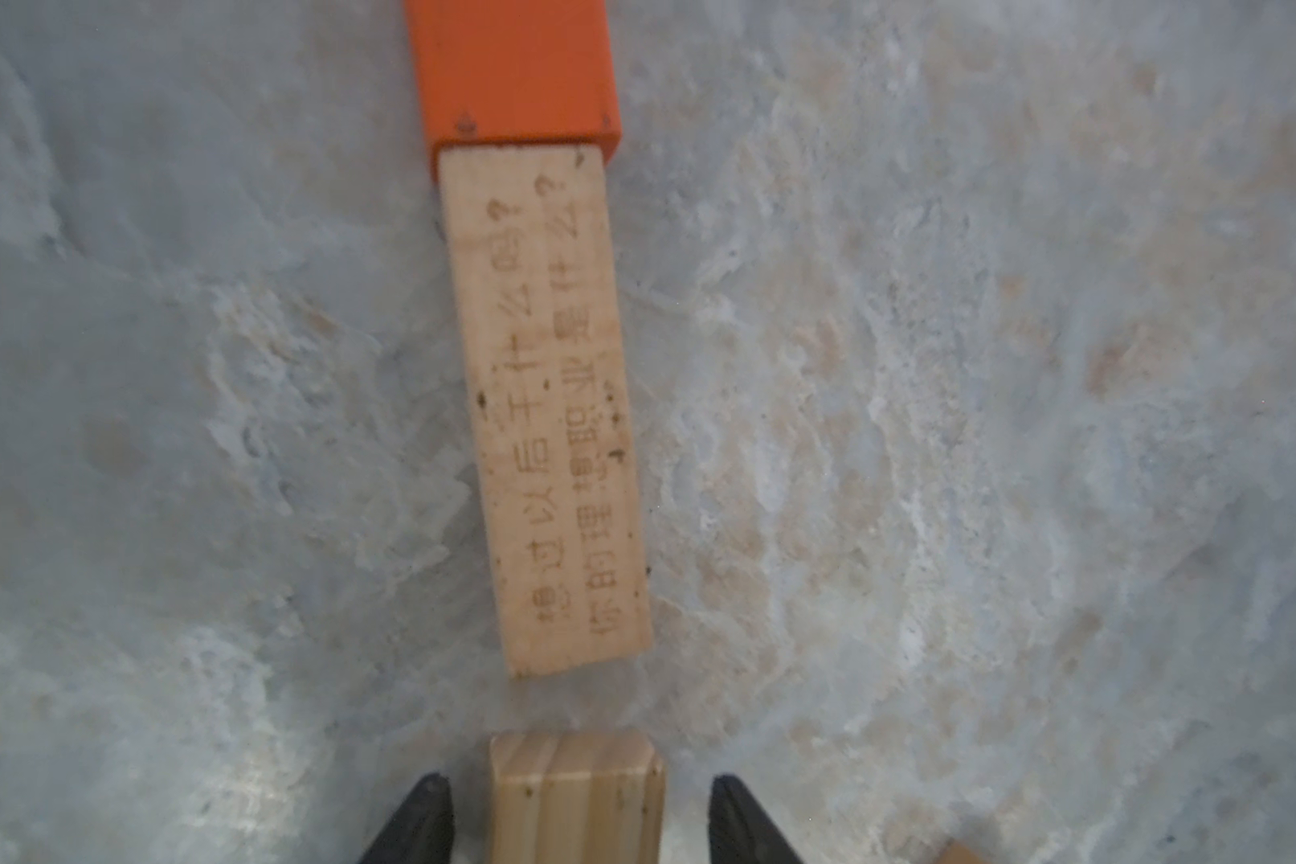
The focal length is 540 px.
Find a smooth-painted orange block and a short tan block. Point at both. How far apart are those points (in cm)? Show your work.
Smooth-painted orange block: at (510, 67), depth ≈ 7.7 cm
Short tan block: at (573, 851), depth ≈ 9.0 cm
Difference across the image ≈ 11.4 cm
Depth difference = 9.0 − 7.7 = 1.3 cm
Total distance = √(difference across the image² + depth difference²) = √(11.4² + 1.3²) = 11.5 cm
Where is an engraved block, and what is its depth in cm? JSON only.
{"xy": [547, 409], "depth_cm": 8.3}
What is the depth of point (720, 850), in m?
0.088
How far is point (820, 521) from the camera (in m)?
0.113
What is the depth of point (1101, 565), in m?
0.135
